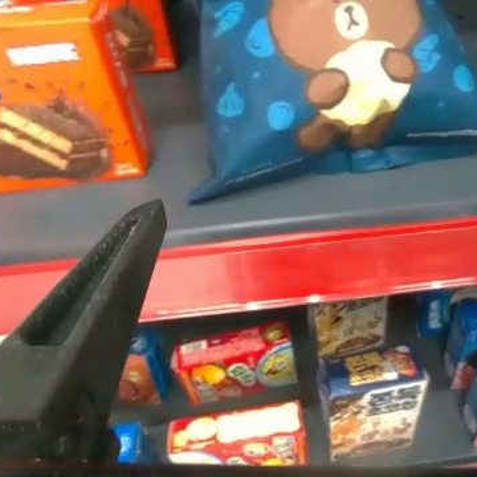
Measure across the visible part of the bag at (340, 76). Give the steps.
True size ~ 15.2 cm
Edge pixels: (206, 100), (464, 55)
Size in pixels = sqrt((464 - 206)**2 + (100 - 55)**2) = 262 px
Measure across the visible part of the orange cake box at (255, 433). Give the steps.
True size ~ 15.8 cm
Edge pixels: (168, 433), (305, 433)
Size in pixels = 305 - 168 = 137 px
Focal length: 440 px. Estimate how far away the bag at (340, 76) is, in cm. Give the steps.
Distance from the camera = focal length * true size / size in pixels = 440 * 15.2 / 262 = 25.5 cm
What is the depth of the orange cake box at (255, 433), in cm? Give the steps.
Distance from the camera = focal length * true size / size in pixels = 440 * 15.8 / 137 = 50.7 cm
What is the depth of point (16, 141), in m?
0.261
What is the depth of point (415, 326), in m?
0.668
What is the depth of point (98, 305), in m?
0.083
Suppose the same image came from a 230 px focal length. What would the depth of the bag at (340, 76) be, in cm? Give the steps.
Distance from the camera = focal length * true size / size in pixels = 230 * 15.2 / 262 = 13.3 cm
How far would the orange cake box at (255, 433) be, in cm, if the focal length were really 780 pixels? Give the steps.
Distance from the camera = focal length * true size / size in pixels = 780 * 15.8 / 137 = 90.0 cm
